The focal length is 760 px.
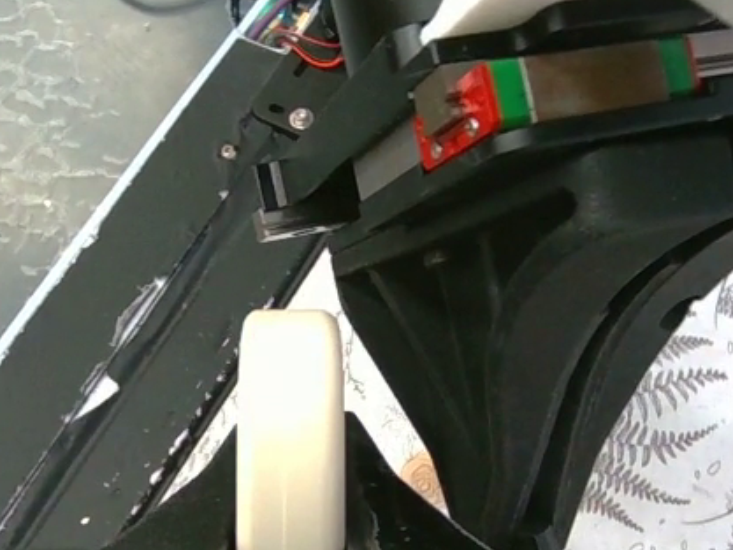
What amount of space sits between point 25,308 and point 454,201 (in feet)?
1.256

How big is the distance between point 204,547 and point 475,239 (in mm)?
70

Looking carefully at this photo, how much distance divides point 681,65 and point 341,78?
41.2cm

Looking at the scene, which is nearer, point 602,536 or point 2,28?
point 602,536

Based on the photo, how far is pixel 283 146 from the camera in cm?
47.7

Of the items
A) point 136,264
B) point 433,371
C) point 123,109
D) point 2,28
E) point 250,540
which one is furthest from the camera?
point 2,28

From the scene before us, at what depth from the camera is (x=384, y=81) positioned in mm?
109

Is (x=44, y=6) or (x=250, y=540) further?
(x=44, y=6)

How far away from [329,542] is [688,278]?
0.079 metres

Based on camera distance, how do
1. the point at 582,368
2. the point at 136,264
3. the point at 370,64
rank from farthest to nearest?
the point at 136,264 > the point at 582,368 > the point at 370,64

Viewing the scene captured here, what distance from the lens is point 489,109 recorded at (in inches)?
3.51

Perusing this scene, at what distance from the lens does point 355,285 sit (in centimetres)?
17.5

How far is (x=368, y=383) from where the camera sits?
0.412 metres

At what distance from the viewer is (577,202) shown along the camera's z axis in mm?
95

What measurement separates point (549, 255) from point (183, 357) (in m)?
0.345

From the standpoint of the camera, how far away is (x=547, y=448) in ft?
0.520

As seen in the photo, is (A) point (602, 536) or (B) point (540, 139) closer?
(B) point (540, 139)

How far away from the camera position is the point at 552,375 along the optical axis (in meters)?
0.136

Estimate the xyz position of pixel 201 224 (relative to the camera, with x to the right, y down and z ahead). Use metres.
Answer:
(-0.100, -0.030, 0.454)

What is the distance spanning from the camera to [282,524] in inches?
3.02

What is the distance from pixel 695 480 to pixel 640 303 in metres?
0.302

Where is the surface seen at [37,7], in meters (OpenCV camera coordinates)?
(-0.233, -0.189, 0.534)

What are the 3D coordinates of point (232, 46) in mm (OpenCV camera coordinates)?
(-90, -151, 512)
